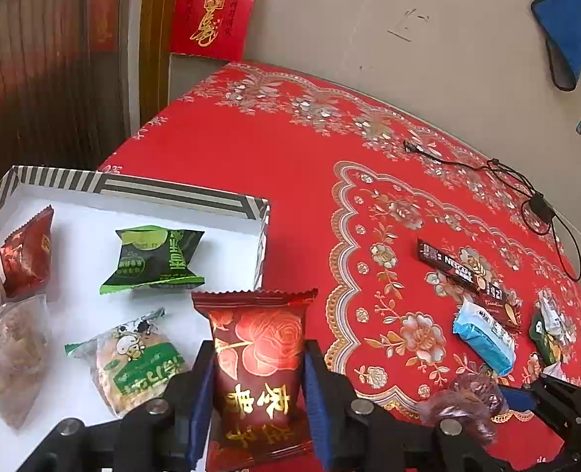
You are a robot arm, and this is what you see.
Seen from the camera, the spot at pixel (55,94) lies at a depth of 32.2 centimetres.
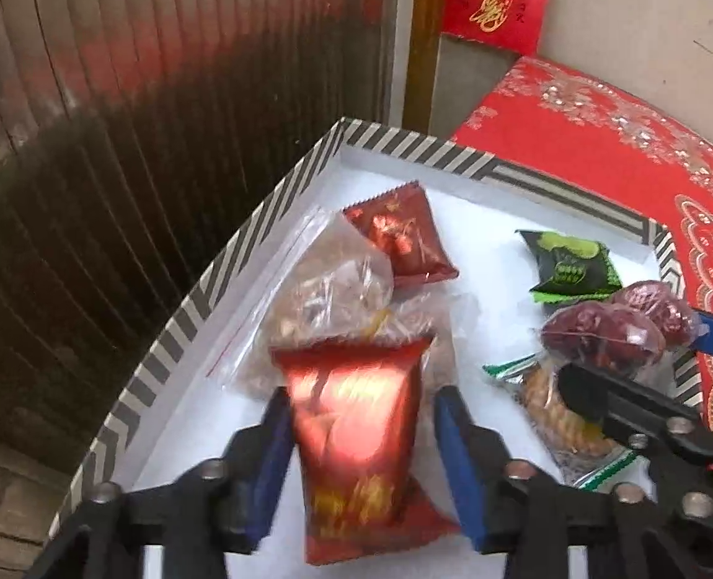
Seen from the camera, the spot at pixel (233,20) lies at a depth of 26.2 centimetres.
